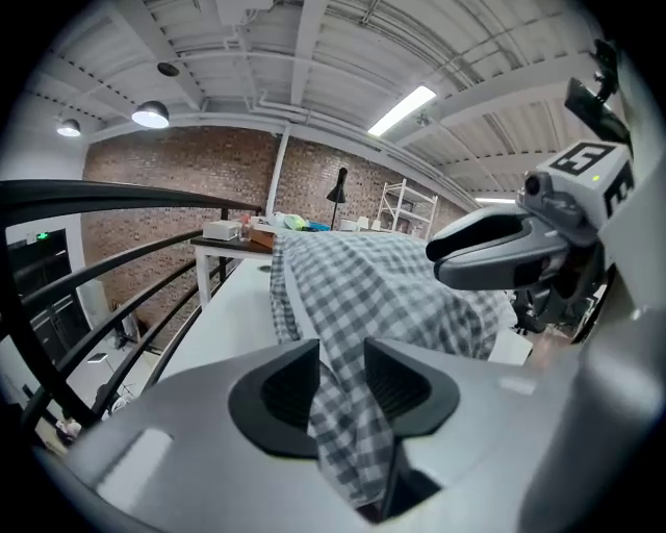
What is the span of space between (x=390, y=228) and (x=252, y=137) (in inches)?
130.55

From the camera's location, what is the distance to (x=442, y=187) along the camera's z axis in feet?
11.542

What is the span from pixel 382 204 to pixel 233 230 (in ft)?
9.925

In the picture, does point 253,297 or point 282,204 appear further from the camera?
point 282,204

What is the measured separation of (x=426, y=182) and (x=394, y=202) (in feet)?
3.610

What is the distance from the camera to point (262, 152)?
7.666 ft

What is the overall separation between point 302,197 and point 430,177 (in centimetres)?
316.0

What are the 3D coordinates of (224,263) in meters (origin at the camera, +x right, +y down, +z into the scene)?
(-1.075, 0.012, 1.304)

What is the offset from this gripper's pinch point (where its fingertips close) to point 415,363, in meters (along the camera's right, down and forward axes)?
(0.026, -0.009, -0.051)

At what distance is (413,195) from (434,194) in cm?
136.1

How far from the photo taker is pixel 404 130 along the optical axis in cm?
213.6

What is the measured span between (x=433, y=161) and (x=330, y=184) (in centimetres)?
262.3

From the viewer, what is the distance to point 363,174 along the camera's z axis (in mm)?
2957

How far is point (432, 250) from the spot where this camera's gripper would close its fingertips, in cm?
10.8

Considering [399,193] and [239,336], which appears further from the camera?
[399,193]

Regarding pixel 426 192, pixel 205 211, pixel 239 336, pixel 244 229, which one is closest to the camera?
pixel 239 336

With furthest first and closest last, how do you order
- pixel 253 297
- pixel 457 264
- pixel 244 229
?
pixel 244 229
pixel 253 297
pixel 457 264

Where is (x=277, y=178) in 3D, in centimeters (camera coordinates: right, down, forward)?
(-104.2, -145.3, 243.0)

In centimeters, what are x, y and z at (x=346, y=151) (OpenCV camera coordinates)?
(15.9, -217.1, 269.7)

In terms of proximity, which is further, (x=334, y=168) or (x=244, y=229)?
(x=334, y=168)

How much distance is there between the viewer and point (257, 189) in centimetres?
250.9

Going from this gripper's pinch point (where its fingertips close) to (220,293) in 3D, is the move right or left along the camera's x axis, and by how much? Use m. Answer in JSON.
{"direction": "left", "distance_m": 0.257}

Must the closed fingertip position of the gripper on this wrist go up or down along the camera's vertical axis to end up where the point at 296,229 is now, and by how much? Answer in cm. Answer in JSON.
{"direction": "up", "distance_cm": 23.5}

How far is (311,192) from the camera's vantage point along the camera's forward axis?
278.7 cm

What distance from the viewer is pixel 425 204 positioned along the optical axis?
3543 millimetres

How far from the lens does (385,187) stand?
10.020 feet

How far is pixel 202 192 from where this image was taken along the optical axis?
7.226ft
